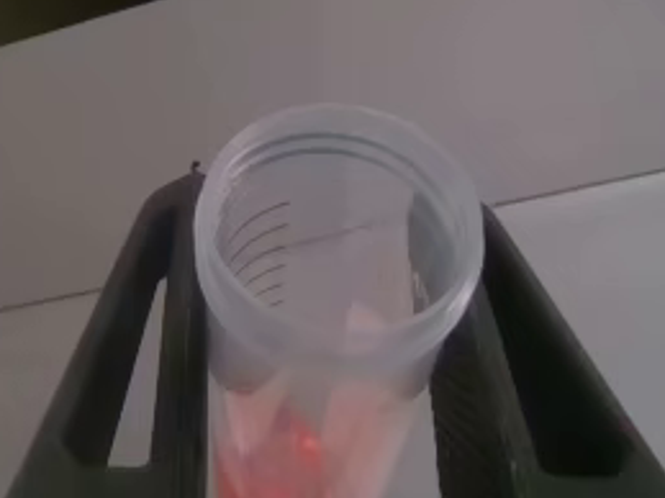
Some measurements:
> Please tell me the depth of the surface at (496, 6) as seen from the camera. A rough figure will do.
Maybe 116 centimeters.
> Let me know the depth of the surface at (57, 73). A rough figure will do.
Depth: 120 centimeters.
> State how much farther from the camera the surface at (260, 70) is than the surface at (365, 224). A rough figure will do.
Estimated 106 centimeters.
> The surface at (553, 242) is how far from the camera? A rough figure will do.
I'd say 125 centimeters.
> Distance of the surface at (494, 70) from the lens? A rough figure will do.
Around 118 centimeters.
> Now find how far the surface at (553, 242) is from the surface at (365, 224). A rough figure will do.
About 116 centimeters, straight-line.
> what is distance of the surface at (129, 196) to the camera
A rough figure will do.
It's roughly 125 centimeters from the lens.
